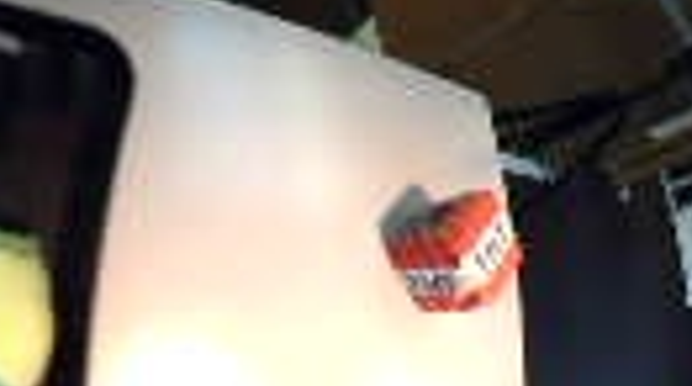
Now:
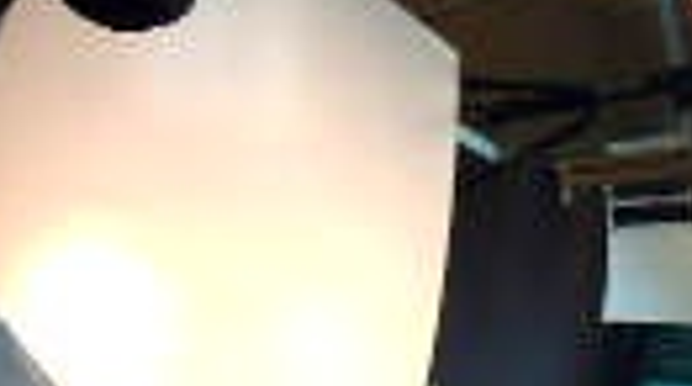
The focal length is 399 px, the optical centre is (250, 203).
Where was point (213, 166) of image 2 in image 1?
[280, 254]
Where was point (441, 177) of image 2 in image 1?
[496, 212]
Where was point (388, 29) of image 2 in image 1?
[408, 92]
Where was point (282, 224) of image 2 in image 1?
[350, 293]
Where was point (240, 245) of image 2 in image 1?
[316, 320]
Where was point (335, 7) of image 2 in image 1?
[353, 82]
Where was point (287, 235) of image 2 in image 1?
[357, 302]
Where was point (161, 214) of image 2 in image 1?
[242, 304]
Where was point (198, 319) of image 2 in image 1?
out of view
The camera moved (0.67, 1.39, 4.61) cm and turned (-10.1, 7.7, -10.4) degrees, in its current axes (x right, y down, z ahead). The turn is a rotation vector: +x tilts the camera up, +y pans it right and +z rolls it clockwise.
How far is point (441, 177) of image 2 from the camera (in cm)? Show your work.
Match in image 1: (496, 212)
Lens distortion: too large to triangulate
Depth ≈ 50.9 cm
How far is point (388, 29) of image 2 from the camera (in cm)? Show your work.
Match in image 1: (408, 92)
Lens distortion: too large to triangulate
Depth ≈ 47.1 cm
